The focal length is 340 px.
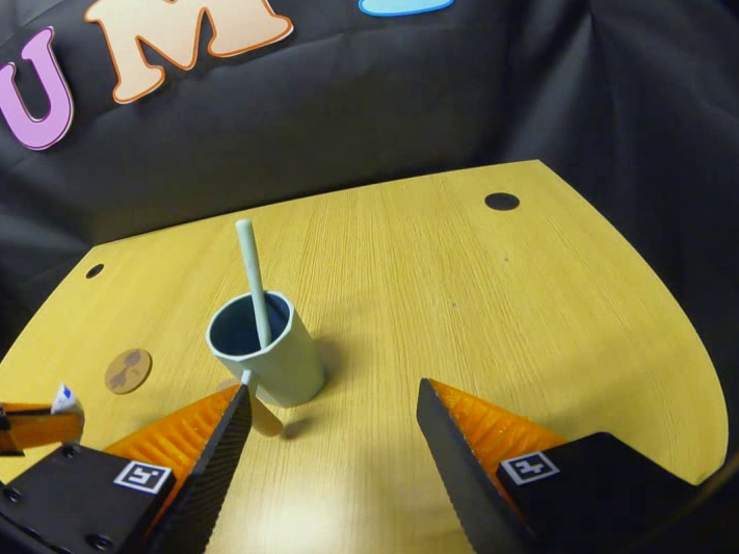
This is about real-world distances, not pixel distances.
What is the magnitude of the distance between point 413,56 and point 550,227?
38.2 cm

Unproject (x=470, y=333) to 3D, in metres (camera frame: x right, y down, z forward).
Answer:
(0.102, 0.065, 0.321)

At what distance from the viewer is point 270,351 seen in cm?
23.1

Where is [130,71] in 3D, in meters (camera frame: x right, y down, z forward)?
(-0.429, -0.424, 0.377)

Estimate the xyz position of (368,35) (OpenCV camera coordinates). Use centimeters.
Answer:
(1.3, -44.3, 41.2)

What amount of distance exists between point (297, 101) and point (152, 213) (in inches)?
17.01

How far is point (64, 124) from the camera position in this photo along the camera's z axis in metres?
0.389

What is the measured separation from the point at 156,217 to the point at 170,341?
411 mm

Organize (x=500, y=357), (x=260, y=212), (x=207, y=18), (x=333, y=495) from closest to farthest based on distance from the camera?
(x=333, y=495), (x=500, y=357), (x=207, y=18), (x=260, y=212)

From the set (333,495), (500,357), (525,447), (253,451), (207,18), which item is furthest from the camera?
(207,18)

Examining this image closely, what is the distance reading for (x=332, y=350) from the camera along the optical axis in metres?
0.338

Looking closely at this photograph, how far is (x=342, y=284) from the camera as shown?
0.417 m

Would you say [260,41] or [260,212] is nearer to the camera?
[260,41]

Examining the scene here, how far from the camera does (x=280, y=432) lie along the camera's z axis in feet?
0.817

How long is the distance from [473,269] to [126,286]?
0.594 meters

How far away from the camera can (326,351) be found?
0.338 m

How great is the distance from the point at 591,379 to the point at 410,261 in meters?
0.275

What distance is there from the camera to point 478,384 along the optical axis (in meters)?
0.275

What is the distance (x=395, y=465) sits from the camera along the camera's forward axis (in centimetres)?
23.0

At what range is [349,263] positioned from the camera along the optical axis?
17.61 inches

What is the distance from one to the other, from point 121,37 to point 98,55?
0.074 metres

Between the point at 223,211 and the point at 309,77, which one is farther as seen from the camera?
the point at 223,211

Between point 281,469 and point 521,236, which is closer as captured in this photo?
point 281,469
